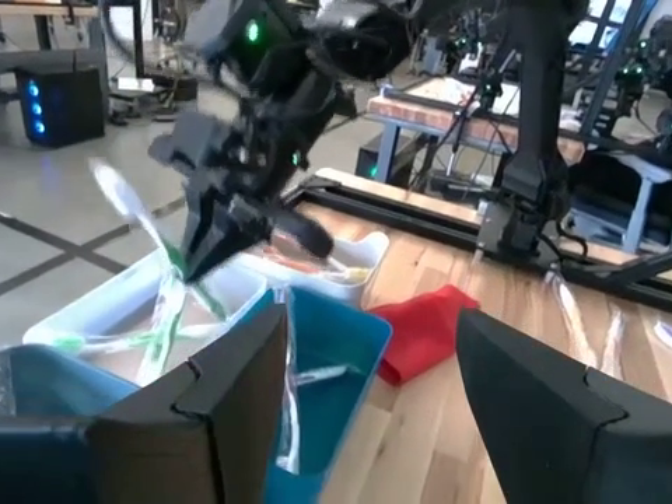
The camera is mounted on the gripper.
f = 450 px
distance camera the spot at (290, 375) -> About 14.7 inches from the camera.
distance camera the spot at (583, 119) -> About 66.2 inches from the camera.
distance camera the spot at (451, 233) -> About 28.8 inches from the camera.
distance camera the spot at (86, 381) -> About 12.2 inches from the camera.
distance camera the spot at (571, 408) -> About 2.5 inches from the camera.
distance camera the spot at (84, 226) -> About 90.0 inches from the camera.
